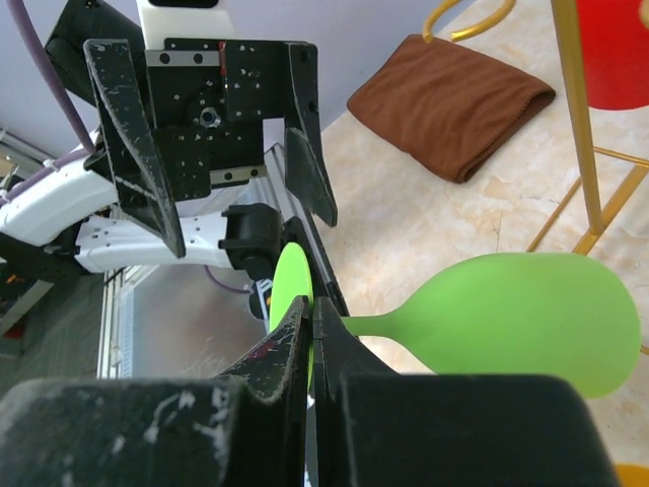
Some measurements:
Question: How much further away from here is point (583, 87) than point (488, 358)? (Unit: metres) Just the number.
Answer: 0.046

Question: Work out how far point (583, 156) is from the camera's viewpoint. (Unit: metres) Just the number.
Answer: 0.270

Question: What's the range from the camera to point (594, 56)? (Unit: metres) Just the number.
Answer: 0.236

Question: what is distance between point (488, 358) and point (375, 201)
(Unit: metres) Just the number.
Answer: 0.429

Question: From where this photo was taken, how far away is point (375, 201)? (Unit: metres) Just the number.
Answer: 0.589

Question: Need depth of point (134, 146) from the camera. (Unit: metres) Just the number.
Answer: 0.210

